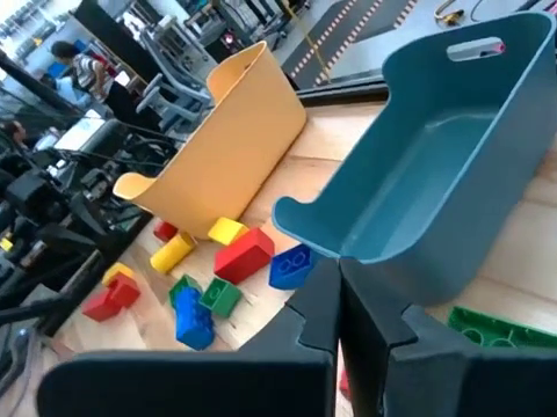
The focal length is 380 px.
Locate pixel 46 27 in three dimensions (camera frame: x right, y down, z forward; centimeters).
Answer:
(-270.5, -212.7, 450.5)

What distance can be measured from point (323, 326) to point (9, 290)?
1.112m

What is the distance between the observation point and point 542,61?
0.209 metres

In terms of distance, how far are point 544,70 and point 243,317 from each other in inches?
12.19

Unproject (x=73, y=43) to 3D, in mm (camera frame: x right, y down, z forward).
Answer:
(-2470, -1999, 4636)

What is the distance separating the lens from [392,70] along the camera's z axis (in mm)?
329

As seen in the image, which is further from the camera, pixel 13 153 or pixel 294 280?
pixel 13 153

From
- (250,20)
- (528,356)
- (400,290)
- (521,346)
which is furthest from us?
(250,20)

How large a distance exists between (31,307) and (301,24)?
465.9 centimetres

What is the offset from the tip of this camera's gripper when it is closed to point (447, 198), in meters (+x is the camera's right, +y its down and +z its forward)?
(0.070, -0.024, 0.079)

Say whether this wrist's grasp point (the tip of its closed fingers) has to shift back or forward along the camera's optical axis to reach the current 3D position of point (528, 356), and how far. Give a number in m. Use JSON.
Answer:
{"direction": "back", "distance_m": 0.076}

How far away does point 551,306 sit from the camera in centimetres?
19.2

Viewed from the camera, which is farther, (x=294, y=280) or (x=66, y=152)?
(x=66, y=152)

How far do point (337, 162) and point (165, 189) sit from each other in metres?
0.198

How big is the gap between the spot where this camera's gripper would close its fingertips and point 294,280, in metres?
0.221

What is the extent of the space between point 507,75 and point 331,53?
3.373m

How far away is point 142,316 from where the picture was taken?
1.681 ft

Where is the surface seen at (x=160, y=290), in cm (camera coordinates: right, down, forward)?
(-16.2, 11.3, 52.6)

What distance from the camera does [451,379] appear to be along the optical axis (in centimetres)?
3.9

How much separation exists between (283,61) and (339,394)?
4309 mm

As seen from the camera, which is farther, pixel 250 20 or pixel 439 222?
pixel 250 20

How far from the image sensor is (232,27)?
5103 millimetres

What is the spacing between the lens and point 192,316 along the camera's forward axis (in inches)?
14.65

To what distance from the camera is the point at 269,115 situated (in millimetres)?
499

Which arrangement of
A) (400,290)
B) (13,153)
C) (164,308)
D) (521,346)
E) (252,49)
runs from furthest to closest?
(13,153), (252,49), (164,308), (400,290), (521,346)

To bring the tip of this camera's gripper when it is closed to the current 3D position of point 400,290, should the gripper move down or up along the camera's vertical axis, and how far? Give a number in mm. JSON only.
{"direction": "down", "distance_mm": 31}

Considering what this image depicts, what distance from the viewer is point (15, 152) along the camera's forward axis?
2.080 feet
